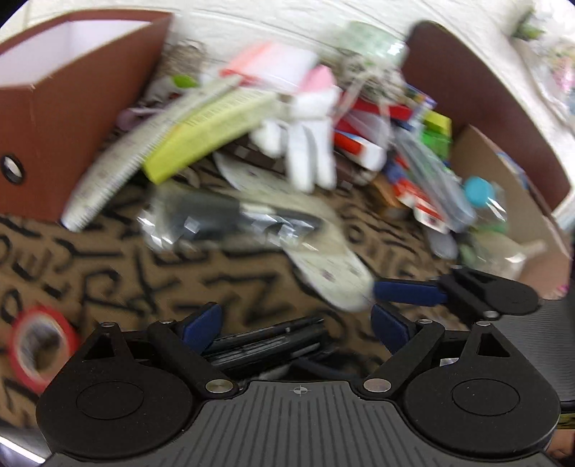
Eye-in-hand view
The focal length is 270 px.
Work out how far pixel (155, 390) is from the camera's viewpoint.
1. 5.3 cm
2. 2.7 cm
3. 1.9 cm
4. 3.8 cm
1
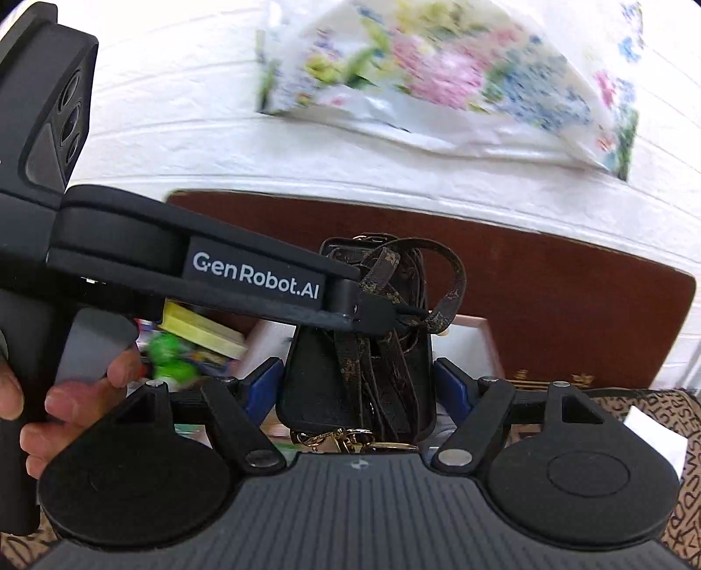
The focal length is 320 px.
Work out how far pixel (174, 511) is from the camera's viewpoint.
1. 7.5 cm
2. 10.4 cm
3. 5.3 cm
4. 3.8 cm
4
